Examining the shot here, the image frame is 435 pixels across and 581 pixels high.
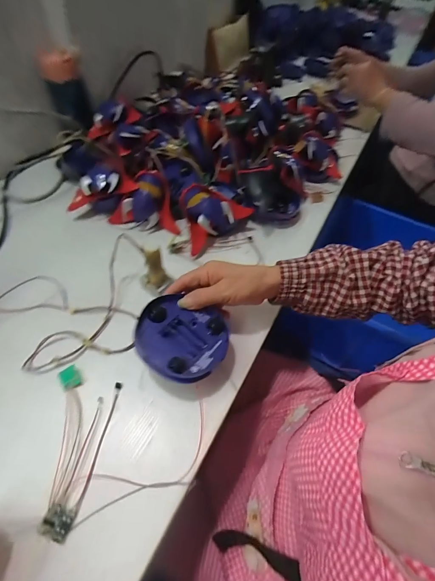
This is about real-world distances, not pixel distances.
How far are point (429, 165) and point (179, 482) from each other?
40.28 inches

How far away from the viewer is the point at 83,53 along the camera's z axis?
23.19 inches

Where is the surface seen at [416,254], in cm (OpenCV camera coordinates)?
(24.2, -4.4, 36.0)

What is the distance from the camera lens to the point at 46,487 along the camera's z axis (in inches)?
11.55

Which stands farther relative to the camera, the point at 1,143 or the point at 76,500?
the point at 1,143

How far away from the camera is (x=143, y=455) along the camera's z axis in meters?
0.322

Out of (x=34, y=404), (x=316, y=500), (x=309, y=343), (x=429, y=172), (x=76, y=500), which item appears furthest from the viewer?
(x=429, y=172)

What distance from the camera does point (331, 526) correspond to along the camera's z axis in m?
0.213

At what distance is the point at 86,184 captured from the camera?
49.5 cm

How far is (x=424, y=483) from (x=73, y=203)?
22.20 inches

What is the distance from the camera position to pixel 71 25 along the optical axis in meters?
0.537

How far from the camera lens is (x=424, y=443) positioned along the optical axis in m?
0.196

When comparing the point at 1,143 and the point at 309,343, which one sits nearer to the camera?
the point at 1,143

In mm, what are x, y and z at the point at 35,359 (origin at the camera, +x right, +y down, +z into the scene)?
(-227, 86, 369)

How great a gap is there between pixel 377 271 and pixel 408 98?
1.750 ft

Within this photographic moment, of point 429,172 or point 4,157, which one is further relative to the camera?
point 429,172

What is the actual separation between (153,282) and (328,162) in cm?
45.6

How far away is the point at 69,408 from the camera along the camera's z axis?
34.3cm

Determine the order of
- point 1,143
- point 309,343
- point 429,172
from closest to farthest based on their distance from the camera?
1. point 1,143
2. point 309,343
3. point 429,172

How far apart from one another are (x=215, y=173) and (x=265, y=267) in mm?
282

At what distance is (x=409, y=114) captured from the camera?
2.153 ft

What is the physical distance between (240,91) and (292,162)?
1.139 ft

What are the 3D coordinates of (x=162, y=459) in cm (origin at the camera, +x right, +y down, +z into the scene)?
(-6.0, 18.4, 32.3)
